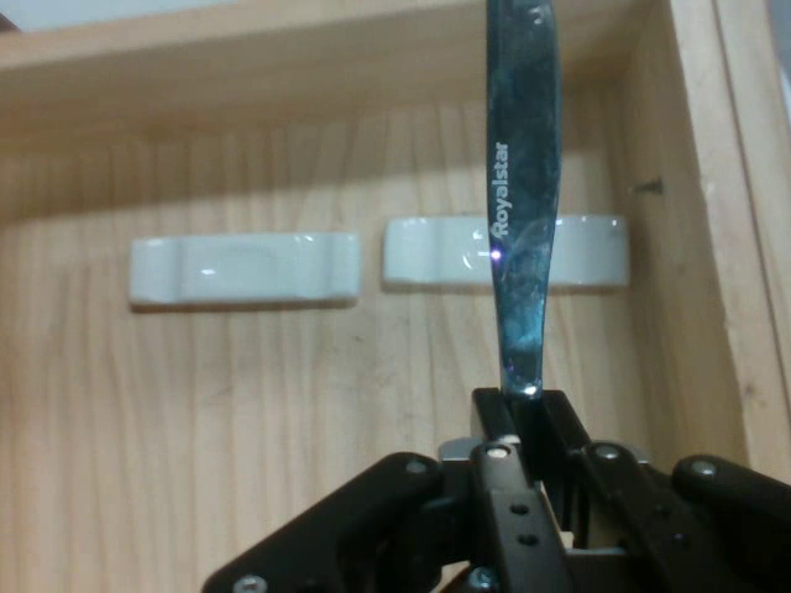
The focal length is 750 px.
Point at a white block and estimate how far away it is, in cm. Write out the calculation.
Pixel: (267, 266)
Edge pixels: (131, 273), (360, 265)
Apparent span = sqrt((360 - 131)^2 + (273 - 265)^2) = 229 px
Physical span: about 11.4 cm
Depth = focal length * physical span / apparent span = 750 * 11.4 / 229 = 37.3 cm
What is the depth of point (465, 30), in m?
0.320
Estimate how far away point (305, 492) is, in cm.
34.5
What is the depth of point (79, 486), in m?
0.358
